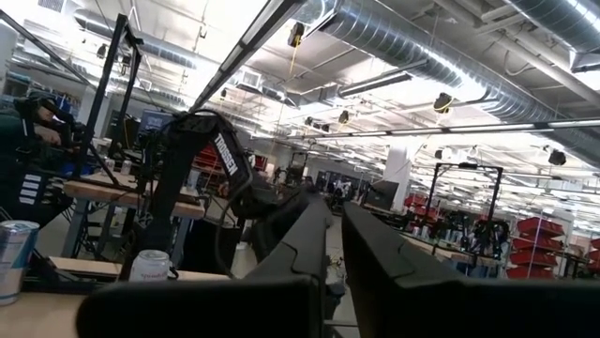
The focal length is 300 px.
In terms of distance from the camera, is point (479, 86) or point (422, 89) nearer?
point (479, 86)

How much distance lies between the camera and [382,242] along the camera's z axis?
0.247ft

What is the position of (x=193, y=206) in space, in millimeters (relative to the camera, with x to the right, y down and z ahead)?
(-678, 245, 1957)

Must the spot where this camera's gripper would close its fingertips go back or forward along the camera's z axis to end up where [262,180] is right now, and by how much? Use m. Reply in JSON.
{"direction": "forward", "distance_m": 0.431}

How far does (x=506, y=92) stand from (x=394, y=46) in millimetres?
1461

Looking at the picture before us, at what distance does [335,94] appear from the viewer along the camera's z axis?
16.213 ft

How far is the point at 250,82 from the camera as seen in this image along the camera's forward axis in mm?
5156

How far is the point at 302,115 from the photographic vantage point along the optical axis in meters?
5.385

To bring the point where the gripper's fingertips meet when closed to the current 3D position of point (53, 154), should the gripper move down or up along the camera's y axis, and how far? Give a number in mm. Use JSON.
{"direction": "up", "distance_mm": 105}

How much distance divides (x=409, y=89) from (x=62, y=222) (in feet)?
13.953

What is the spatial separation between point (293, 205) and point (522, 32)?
3.141 m

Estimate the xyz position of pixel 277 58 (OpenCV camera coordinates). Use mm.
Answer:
(-316, -1608, 4503)

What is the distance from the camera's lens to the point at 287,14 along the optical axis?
8.237ft

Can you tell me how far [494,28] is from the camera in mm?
2520

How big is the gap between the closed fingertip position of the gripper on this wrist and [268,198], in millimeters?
373

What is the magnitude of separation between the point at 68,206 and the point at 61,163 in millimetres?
274

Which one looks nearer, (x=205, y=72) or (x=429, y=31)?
(x=429, y=31)

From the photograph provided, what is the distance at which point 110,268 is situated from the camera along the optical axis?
73.4 cm

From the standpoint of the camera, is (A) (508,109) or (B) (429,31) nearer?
(B) (429,31)

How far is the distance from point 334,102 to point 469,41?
2410 millimetres

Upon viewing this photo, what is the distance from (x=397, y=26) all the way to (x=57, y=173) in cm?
284.4

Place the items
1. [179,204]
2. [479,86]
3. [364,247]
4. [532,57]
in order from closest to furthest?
[364,247] → [179,204] → [532,57] → [479,86]

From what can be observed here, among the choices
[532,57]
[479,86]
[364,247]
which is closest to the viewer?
[364,247]

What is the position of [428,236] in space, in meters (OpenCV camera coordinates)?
(1.460, 0.768, 3.428)

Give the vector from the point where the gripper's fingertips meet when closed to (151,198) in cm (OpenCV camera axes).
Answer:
(-32.7, 4.7, 54.2)

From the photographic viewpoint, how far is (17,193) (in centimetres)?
170.4

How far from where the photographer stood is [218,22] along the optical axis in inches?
154.16
